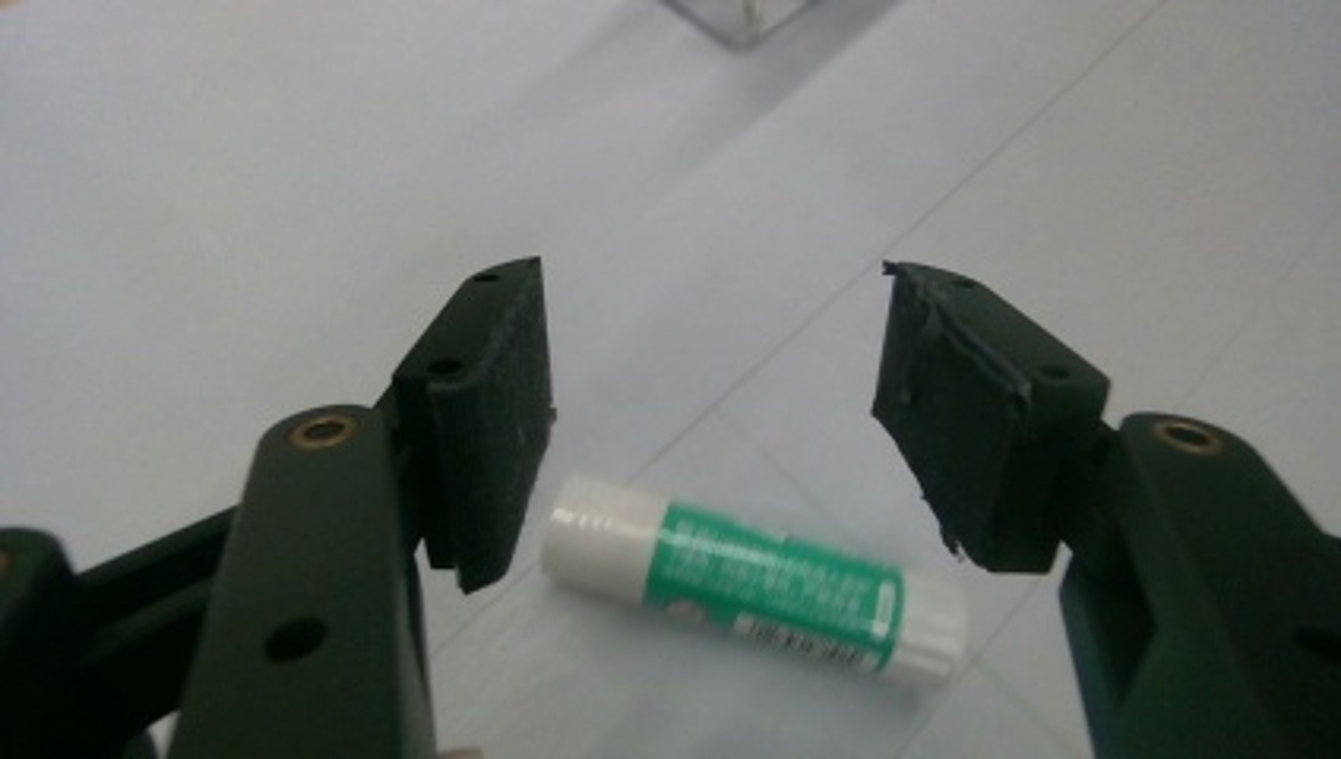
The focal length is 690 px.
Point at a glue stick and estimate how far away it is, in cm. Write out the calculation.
Position in the image: (643, 548)
Endpoints: (553, 522), (962, 644)
Apparent size = √((962 − 553)² + (644 − 522)²) = 427 px
Real size ≈ 9.7 cm
Depth = focal length × real size ÷ apparent size = 690 × 9.7 ÷ 427 = 15.7 cm
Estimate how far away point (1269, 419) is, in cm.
19.5
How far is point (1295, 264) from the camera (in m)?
0.216
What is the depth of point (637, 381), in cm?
19.8
